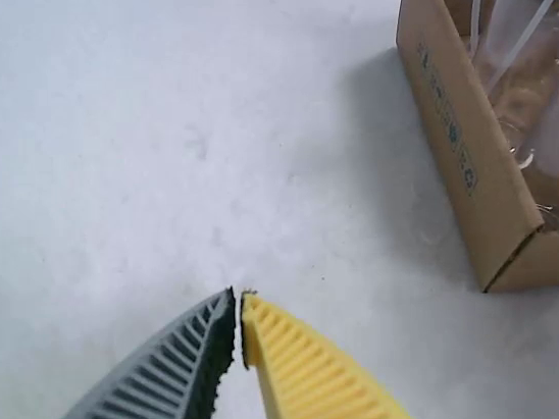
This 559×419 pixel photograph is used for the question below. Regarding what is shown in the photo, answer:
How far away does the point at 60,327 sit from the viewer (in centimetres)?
19.1

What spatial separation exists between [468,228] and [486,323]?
38 mm

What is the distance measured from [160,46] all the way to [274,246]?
0.157 m

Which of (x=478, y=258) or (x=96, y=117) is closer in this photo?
(x=478, y=258)

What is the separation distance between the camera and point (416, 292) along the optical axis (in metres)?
0.184

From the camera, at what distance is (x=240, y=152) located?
0.756 ft

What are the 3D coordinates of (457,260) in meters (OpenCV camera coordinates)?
(0.072, 0.021, 0.189)

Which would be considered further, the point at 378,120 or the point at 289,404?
the point at 378,120

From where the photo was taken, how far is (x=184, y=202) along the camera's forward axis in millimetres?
218

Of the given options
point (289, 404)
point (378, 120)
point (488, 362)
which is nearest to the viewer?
point (289, 404)

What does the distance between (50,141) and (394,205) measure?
18.4 centimetres

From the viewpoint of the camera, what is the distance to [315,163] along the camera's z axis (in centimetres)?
22.2

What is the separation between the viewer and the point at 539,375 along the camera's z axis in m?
0.163

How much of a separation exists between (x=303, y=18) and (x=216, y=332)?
221 mm

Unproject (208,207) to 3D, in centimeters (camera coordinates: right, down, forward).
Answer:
(-3.3, -0.1, 21.5)

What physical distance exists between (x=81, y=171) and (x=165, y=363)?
0.161 meters

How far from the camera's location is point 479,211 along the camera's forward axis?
0.584 feet

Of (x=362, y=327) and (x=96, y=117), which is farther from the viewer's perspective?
(x=96, y=117)

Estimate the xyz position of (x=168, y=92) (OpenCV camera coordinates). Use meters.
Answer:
(-0.062, -0.066, 0.259)

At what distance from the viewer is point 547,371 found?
0.536 ft

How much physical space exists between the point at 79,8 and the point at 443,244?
27.8cm

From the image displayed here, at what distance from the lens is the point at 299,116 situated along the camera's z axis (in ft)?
0.785

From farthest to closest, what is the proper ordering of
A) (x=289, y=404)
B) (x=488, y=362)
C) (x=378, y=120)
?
(x=378, y=120) > (x=488, y=362) > (x=289, y=404)
